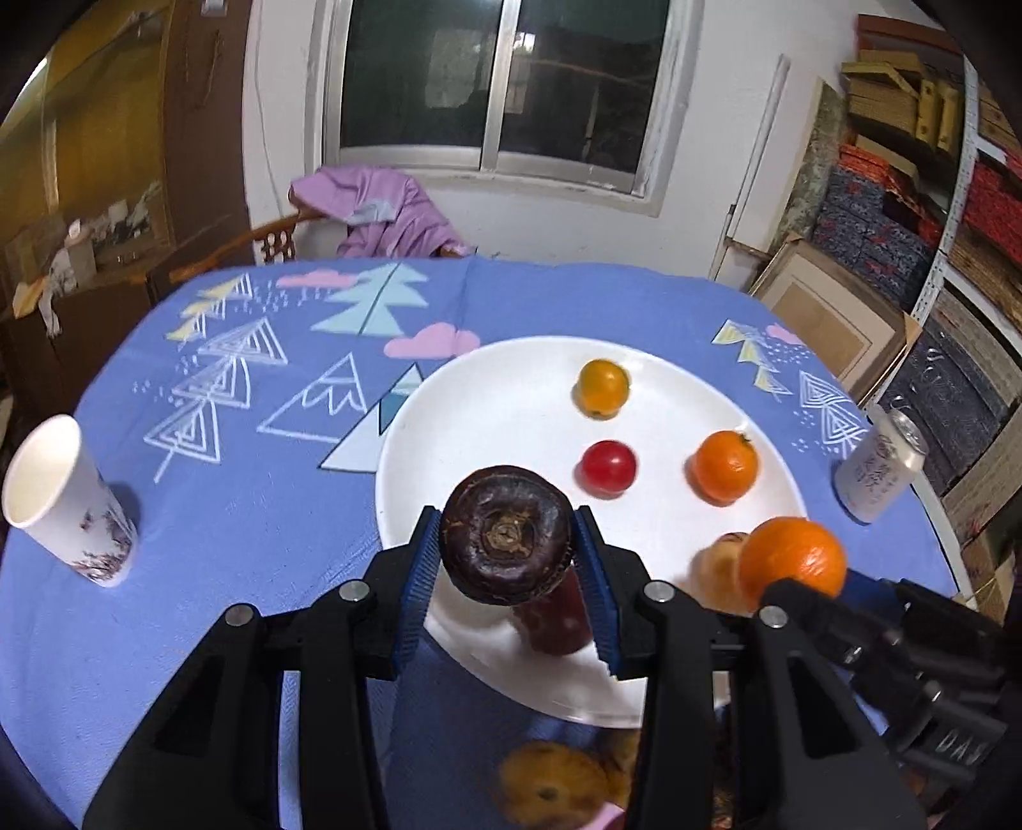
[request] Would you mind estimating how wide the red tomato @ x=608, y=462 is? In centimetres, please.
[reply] approx. 3.2 cm
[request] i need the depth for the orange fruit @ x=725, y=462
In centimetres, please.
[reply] approx. 21.3 cm
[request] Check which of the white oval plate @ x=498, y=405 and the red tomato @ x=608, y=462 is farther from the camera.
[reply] the white oval plate
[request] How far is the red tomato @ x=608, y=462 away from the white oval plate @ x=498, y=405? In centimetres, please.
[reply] approx. 8.5 cm
